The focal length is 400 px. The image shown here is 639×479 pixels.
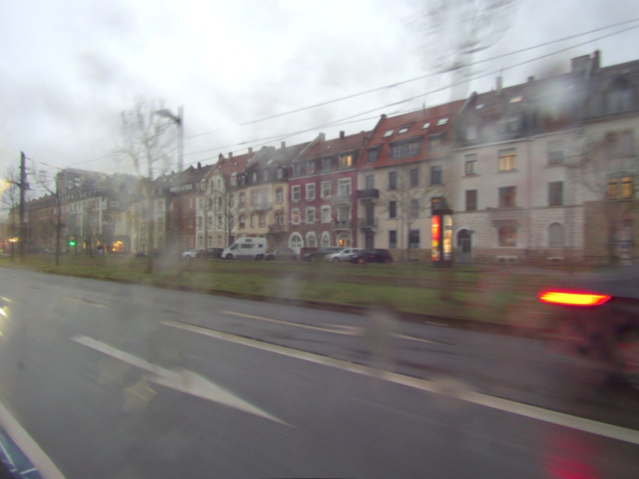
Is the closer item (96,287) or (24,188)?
(96,287)

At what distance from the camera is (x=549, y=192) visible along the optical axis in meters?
35.5

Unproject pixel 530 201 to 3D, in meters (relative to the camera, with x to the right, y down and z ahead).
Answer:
(18.99, -3.31, 36.22)

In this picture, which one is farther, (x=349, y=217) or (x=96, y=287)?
(x=349, y=217)

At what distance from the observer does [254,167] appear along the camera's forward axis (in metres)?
67.4

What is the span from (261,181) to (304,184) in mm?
8965

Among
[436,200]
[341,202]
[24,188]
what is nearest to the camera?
[24,188]

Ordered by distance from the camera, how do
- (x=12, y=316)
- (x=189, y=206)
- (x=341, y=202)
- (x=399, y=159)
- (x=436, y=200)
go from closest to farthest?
(x=12, y=316) → (x=436, y=200) → (x=399, y=159) → (x=341, y=202) → (x=189, y=206)

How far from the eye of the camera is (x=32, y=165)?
2505 cm

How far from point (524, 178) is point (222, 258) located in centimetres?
3310

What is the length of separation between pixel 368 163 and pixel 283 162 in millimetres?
18349

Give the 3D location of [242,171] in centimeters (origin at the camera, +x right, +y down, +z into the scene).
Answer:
(-1327, -1133, 6814)

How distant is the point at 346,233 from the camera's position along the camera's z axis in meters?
49.6

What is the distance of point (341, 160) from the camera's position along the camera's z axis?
51.2 meters

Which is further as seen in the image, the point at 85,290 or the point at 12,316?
the point at 85,290

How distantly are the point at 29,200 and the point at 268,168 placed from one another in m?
34.3

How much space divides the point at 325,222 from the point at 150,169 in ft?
120

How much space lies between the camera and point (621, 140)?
106ft

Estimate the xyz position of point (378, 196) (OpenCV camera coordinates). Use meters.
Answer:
(6.88, -4.88, 47.06)

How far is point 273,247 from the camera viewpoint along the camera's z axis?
2304 inches

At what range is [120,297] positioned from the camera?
11996mm

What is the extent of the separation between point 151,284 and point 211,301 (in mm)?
5047

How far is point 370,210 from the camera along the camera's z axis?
47876 mm
